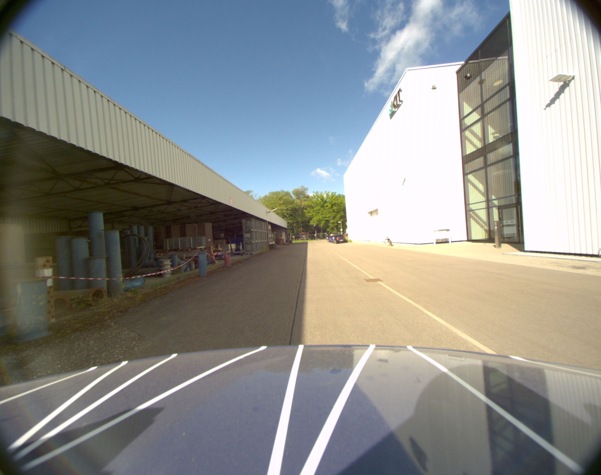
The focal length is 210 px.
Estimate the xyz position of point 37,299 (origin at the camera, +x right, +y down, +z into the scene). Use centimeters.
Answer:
(-442, 99, 353)

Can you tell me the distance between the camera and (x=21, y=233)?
9.62 metres

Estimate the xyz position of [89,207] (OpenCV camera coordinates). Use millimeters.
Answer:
(-15299, -2312, 15218)

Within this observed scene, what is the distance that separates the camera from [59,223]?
55.0 ft

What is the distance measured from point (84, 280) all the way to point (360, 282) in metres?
8.22

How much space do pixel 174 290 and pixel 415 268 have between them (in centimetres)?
941

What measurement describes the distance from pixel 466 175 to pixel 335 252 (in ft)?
40.1

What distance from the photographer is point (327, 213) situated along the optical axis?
207 feet

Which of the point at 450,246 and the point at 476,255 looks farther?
the point at 450,246

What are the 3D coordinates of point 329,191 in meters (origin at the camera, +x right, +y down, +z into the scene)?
(8.94, -15.44, 67.92)

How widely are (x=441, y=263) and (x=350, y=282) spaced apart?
4.97 metres

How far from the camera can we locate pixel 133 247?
10167 millimetres

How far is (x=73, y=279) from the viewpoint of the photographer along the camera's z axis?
18.1 ft

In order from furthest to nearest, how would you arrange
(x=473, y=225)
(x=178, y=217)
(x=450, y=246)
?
(x=178, y=217) > (x=473, y=225) > (x=450, y=246)

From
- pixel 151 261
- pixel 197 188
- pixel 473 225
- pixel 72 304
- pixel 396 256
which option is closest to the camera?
pixel 72 304

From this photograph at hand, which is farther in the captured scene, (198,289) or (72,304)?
(198,289)

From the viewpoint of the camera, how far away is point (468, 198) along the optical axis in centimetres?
1702

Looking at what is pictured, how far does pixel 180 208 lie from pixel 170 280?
42.9ft

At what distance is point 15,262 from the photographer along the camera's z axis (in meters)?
9.40

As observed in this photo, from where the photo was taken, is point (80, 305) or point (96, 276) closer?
point (80, 305)

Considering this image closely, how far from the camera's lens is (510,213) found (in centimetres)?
1694

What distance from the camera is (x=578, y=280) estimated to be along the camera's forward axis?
5.39m

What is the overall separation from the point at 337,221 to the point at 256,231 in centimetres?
4424
